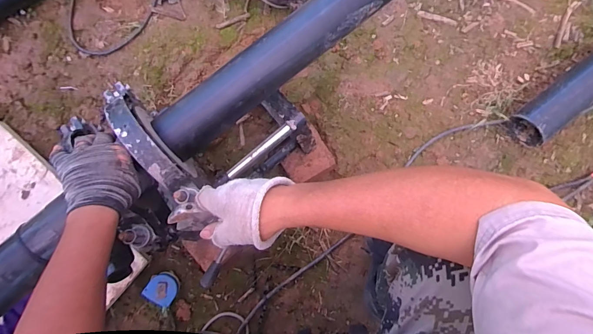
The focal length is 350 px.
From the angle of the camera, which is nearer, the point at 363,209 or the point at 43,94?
the point at 363,209

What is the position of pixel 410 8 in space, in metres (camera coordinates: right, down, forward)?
(0.295, -0.410, 0.894)

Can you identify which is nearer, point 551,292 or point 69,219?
point 551,292

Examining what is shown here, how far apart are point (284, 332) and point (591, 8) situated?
43.39 inches

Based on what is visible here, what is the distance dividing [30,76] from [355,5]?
782 millimetres

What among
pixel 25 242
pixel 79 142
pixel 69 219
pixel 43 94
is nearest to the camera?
pixel 69 219

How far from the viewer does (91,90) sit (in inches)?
33.88

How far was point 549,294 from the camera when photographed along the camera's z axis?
225 mm

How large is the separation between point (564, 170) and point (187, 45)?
991 millimetres

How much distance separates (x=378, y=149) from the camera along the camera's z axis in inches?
33.99

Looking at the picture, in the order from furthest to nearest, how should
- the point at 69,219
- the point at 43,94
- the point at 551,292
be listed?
the point at 43,94
the point at 69,219
the point at 551,292

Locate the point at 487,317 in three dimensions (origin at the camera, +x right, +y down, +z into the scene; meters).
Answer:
(0.140, 0.110, 0.254)

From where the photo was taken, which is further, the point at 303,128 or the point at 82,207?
the point at 303,128

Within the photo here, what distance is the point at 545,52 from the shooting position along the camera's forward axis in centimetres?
86.3

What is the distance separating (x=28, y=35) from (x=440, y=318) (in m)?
1.054

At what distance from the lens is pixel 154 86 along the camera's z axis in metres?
0.859

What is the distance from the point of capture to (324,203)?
37.1cm

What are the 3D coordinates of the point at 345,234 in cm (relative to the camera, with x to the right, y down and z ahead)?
(12.2, 16.7, 85.5)

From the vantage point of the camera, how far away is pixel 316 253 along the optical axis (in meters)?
0.847

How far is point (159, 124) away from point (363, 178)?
0.382m

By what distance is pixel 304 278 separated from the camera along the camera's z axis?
84.0 cm

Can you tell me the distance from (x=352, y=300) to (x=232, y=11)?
78.5 cm

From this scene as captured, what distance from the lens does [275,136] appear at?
67.2 centimetres
